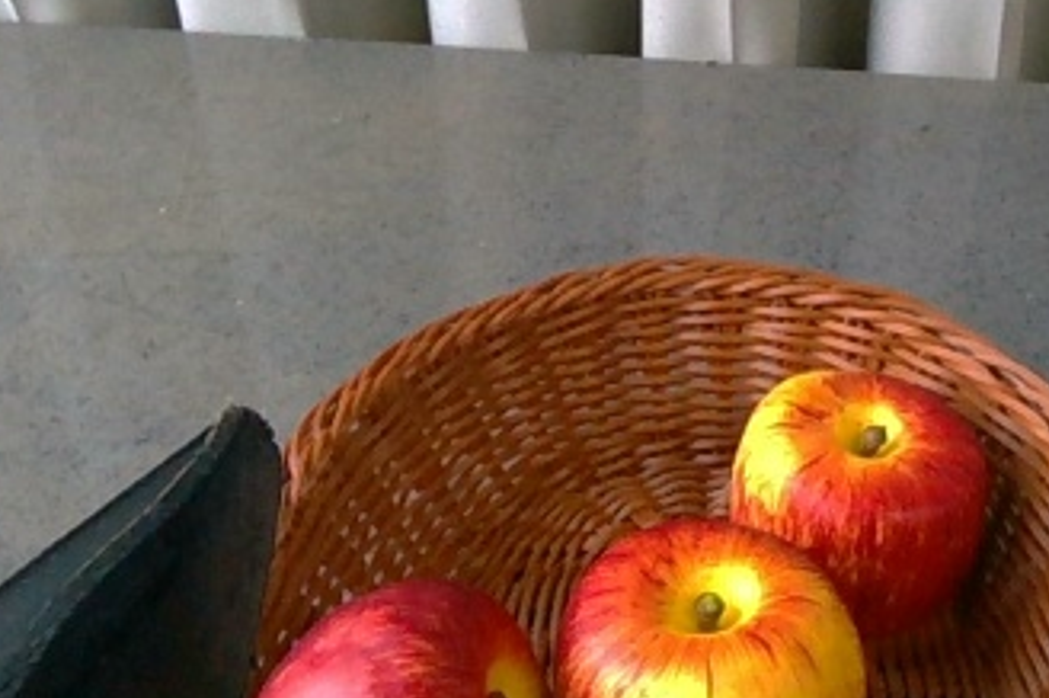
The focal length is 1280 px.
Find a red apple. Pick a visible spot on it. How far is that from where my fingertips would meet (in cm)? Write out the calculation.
Where the fingertips would meet: pixel (778, 458), depth ≈ 10.2 cm
Red apple: pixel (855, 465), depth ≈ 33.7 cm
Ahead = object depth − fingertip depth = 33.7 − 10.2 = 23.5 cm
Right of the fingertips ≈ 4.1 cm
Down from the fingertips ≈ 5.1 cm
Straight-line distance = √(ahead² + right² + down²) = √(23.5² + 4.1² + 5.1²) = 24.4 cm
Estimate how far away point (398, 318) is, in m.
0.518
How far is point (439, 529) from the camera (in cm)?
38.4
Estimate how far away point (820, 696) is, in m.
0.278
